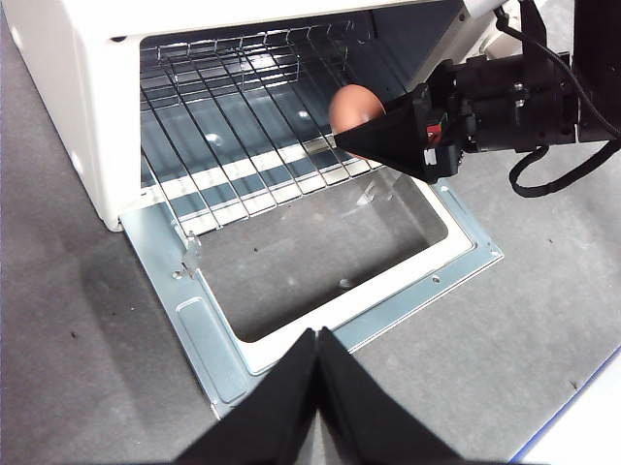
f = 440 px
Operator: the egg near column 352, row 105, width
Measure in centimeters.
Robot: Around 4.0 cm across.
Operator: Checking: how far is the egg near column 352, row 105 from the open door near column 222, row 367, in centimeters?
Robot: Looks like 22.2 cm.
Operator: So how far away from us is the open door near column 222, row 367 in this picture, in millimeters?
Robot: Around 308 mm.
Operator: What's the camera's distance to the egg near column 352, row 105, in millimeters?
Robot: Depth: 352 mm.
